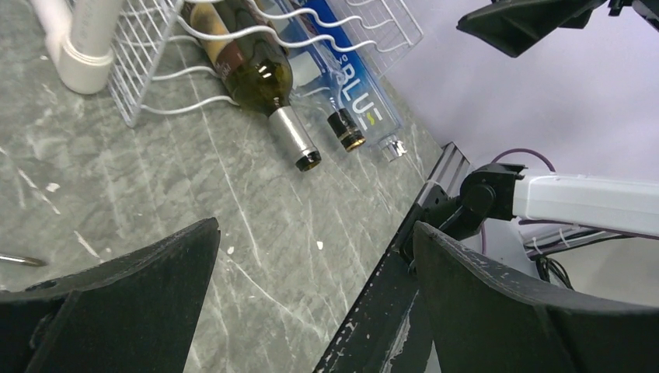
Q1. Tell me how far the end effector's fingertips are from the bottle near (248,58).
[A] 0.530 m
[B] 0.124 m
[C] 0.256 m
A1. [C]

